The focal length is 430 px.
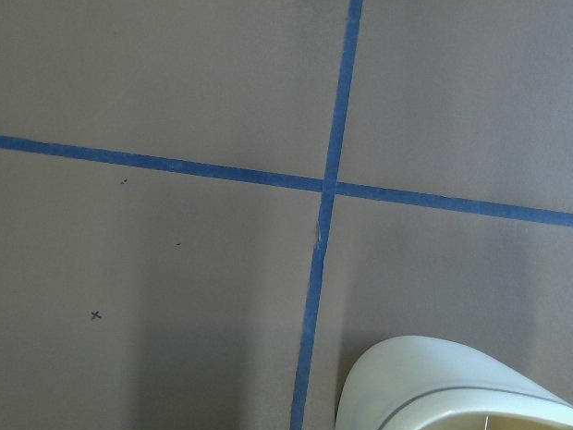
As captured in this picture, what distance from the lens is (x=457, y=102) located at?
0.331m

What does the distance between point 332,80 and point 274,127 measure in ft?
0.188

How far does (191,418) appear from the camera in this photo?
0.334 metres

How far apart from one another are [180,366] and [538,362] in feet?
0.908

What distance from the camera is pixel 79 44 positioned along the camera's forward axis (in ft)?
1.108

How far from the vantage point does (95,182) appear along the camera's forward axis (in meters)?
0.337

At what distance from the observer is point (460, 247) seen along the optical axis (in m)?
0.331

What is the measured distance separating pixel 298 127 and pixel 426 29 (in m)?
0.126

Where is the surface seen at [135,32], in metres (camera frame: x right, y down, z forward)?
(-0.120, -0.144, 0.337)

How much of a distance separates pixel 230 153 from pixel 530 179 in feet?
0.766

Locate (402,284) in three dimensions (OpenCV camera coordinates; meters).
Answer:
(0.090, 0.054, 0.331)

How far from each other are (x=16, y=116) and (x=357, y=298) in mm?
306

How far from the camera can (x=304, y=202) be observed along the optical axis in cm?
33.3

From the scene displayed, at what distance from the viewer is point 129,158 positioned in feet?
1.101

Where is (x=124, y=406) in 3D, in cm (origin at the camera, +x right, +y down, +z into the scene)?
(-12.7, 15.0, 33.5)

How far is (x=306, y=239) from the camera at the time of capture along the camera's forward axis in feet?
1.092

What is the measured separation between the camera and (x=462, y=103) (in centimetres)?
33.1

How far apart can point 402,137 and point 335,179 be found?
0.061 meters
